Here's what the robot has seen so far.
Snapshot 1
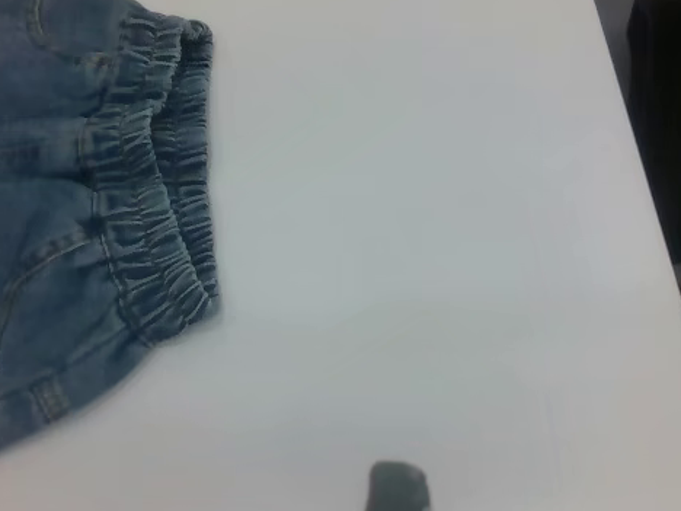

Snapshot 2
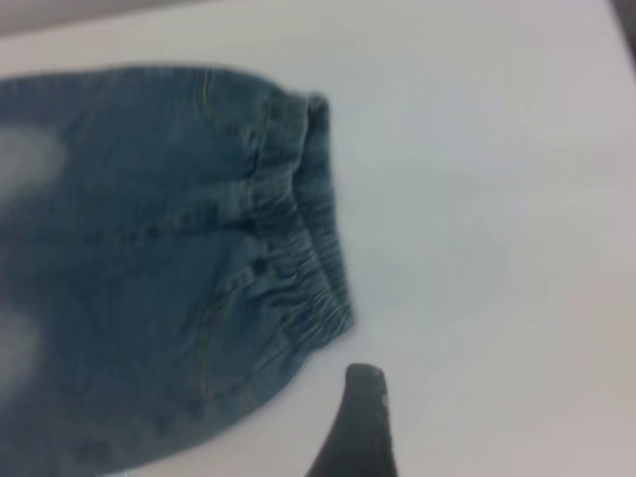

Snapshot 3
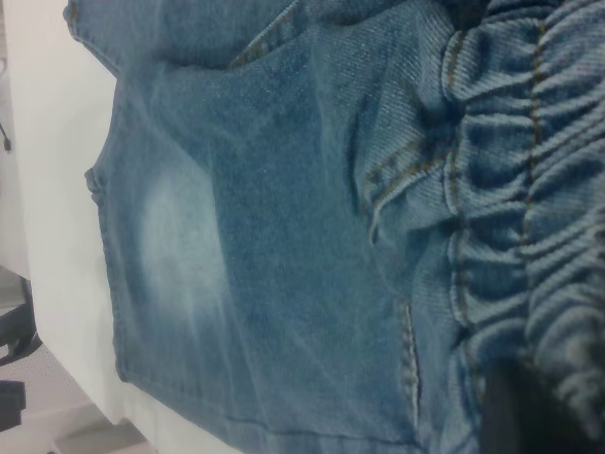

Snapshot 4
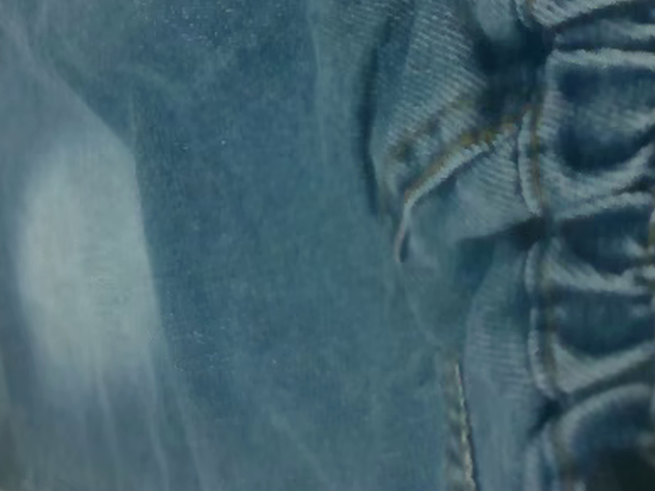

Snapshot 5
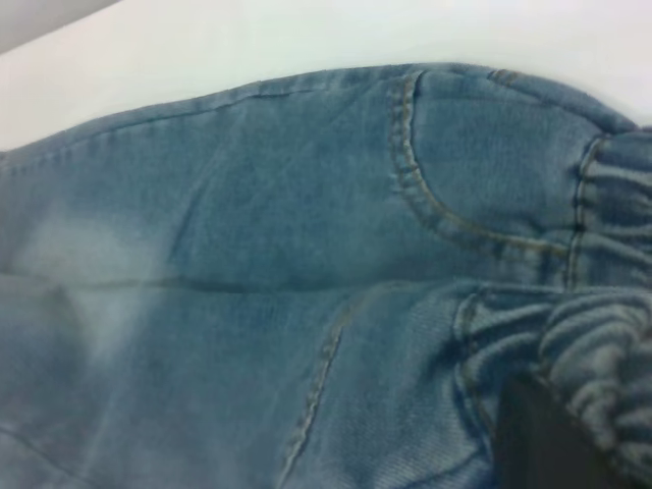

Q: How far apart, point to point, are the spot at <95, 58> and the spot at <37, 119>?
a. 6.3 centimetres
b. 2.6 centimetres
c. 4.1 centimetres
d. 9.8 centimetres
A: a.
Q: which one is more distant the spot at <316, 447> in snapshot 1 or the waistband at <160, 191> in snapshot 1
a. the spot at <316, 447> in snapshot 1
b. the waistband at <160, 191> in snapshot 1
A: b.
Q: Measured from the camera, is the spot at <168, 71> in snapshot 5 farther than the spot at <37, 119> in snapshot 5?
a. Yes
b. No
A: b.
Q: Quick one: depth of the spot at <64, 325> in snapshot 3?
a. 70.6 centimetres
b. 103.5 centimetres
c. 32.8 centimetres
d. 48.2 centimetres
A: a.
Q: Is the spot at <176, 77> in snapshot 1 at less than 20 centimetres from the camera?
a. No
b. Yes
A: a.
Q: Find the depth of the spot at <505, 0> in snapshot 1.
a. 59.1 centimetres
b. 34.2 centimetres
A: a.
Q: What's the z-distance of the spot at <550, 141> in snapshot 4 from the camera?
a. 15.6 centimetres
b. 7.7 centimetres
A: a.
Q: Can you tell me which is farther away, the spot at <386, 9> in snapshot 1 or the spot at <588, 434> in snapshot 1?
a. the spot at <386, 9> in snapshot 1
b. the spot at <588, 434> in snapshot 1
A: a.
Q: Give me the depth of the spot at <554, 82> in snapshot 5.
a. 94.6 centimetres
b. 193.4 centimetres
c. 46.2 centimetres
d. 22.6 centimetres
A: d.
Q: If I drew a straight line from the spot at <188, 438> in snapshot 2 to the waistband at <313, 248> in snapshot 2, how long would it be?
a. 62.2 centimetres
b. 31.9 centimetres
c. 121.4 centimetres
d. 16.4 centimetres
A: d.
